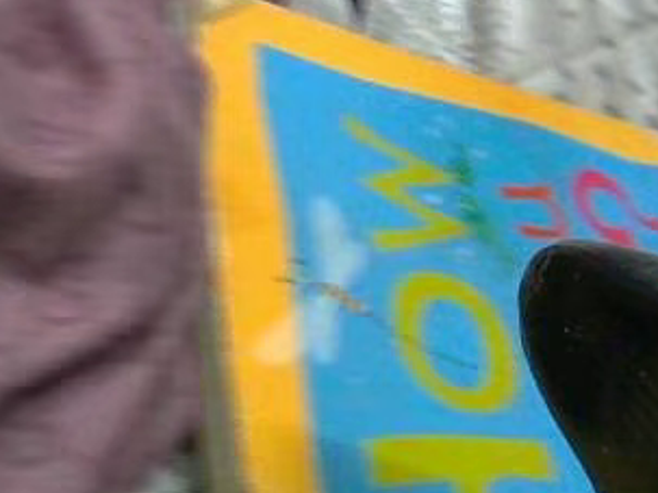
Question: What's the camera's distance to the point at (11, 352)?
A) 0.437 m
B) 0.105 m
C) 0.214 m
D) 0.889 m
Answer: B)

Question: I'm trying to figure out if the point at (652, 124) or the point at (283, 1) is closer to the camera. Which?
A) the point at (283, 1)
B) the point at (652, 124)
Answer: A)

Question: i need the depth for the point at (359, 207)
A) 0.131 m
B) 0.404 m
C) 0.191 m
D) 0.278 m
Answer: C)

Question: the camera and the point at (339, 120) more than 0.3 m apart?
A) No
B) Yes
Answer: A)

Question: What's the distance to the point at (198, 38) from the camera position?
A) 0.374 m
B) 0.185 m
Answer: B)

